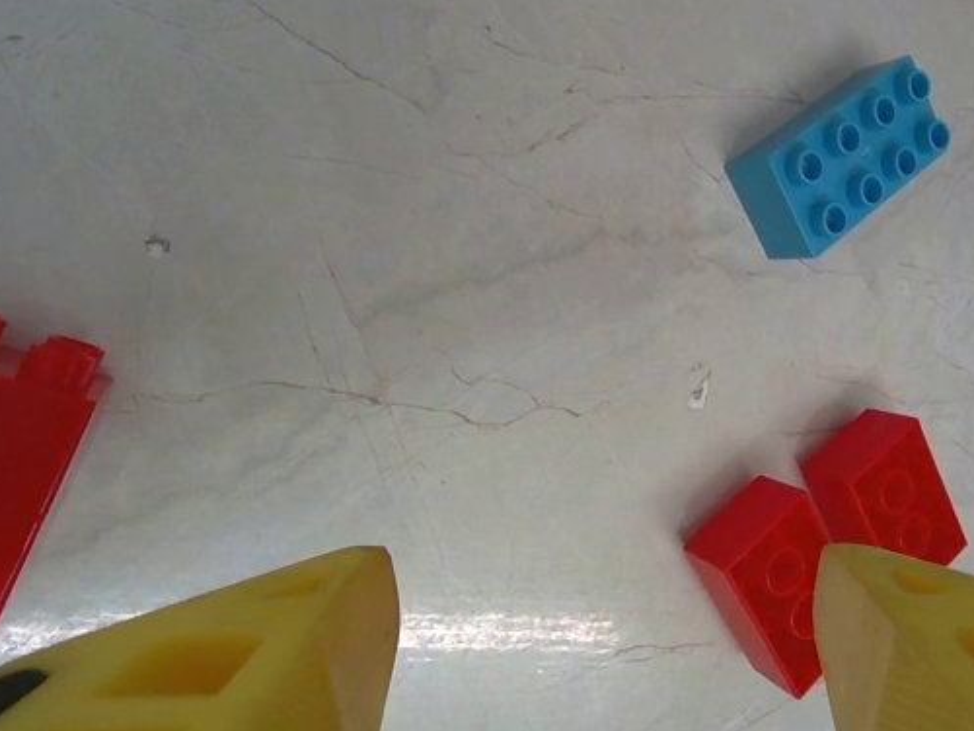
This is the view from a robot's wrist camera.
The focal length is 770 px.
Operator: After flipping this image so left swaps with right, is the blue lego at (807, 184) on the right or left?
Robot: left
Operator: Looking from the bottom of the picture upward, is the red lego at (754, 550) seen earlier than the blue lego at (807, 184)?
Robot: yes
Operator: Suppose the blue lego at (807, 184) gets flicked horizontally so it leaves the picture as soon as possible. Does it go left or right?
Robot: right
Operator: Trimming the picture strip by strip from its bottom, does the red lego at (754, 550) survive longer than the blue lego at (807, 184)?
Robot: no
